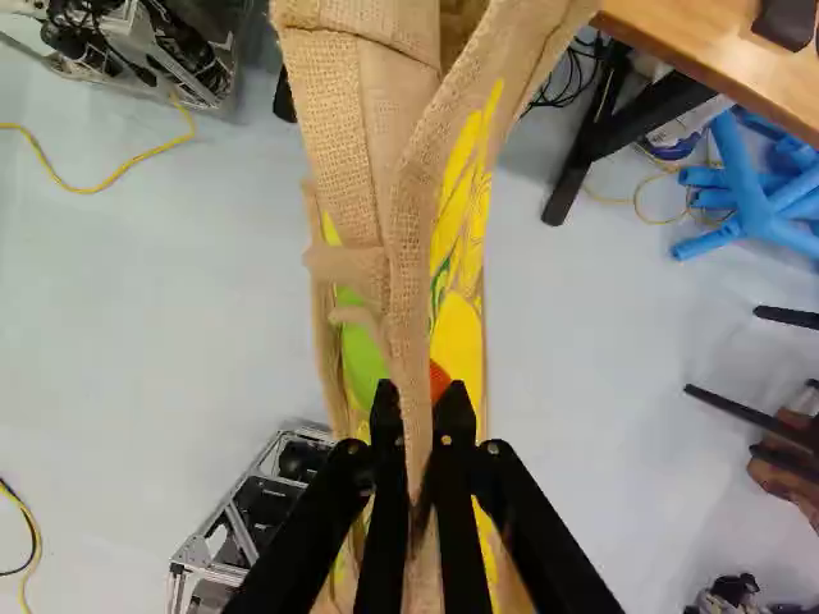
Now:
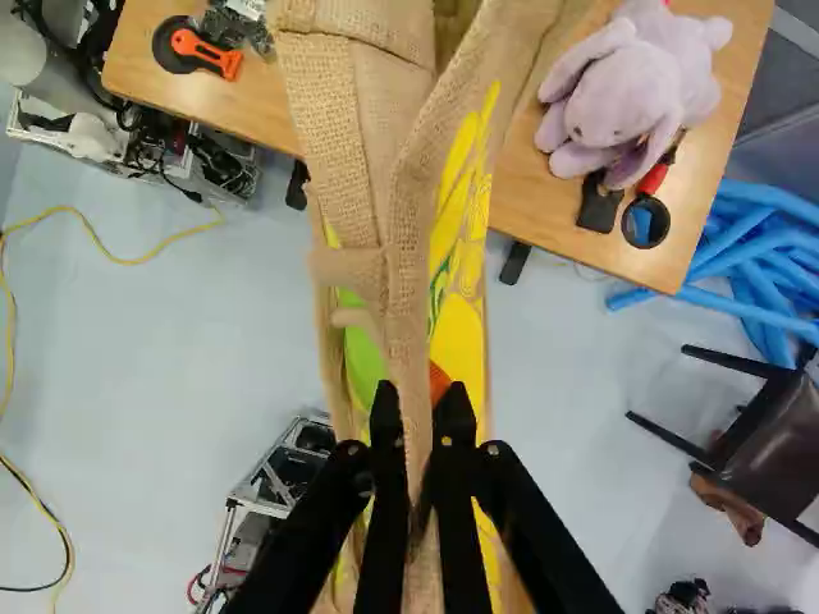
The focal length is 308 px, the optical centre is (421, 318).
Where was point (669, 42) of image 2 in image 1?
out of view
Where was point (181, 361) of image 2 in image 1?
[149, 314]
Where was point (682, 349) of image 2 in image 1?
[755, 311]
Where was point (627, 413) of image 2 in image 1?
[686, 387]
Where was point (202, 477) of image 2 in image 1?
[181, 454]
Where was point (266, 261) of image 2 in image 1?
[250, 189]
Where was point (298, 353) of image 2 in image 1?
[292, 307]
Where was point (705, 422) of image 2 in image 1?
[773, 398]
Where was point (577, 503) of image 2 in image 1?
[620, 490]
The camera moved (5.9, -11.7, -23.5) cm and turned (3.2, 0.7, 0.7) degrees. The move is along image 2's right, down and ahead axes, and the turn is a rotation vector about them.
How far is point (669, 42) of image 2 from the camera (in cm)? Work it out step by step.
Match in image 1: out of view, so can't triangulate
Depth ≈ 39.7 cm
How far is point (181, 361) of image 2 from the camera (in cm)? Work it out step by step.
Match in image 1: (149, 314)
Lens distortion: small
Corrected for the turn = (149, 314) rotated by (-3.2, -0.7, -0.7) degrees = (142, 335)
Shift in x = 142 - 181 = -39 px
Pixels from centre = 142 - 421 = -279 px
Depth = (focal length * move right - pixels from centre * move ahead) / shift = (308 * 5.9 - (-279) * (-23.5)) / (-39) = (1817.2 - 6556.5) / (-39) = -4739.3 / (-39) = 121.5 cm
